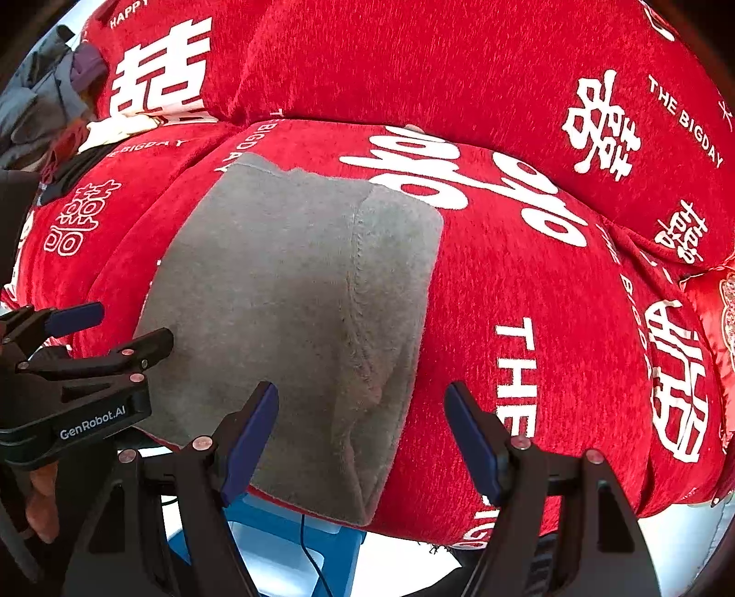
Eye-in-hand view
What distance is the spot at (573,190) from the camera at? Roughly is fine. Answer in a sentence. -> From where the picture was taken, the spot at (573,190) is about 36 cm away.
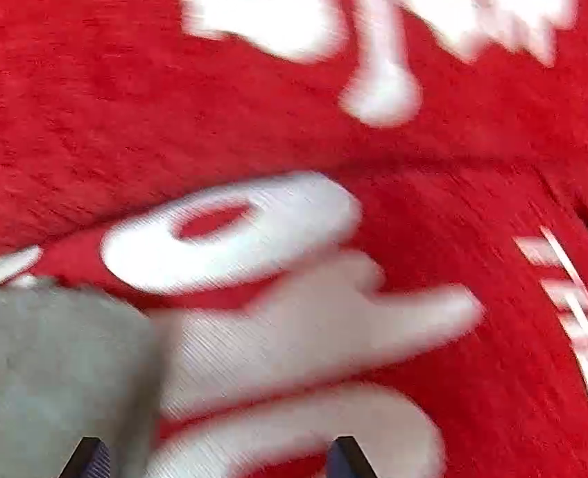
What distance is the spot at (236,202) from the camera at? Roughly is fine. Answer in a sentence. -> From where the picture was taken, the spot at (236,202) is about 24 cm away.
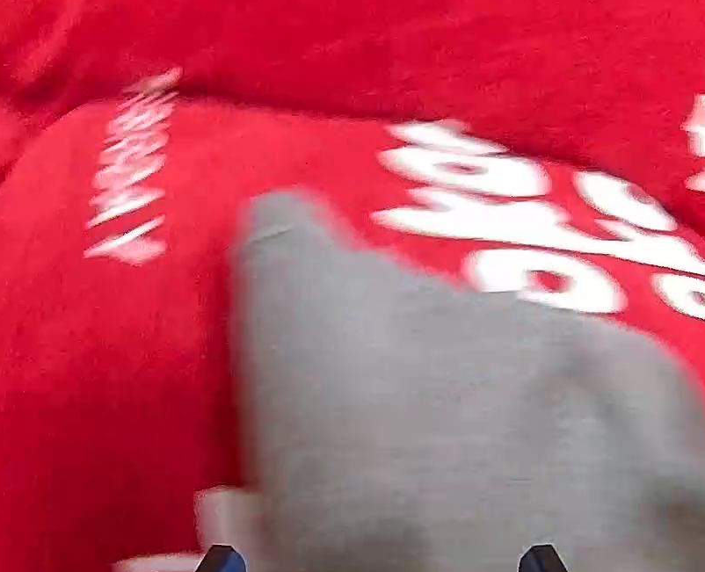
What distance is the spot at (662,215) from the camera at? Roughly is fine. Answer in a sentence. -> From where the picture was taken, the spot at (662,215) is about 54 cm away.
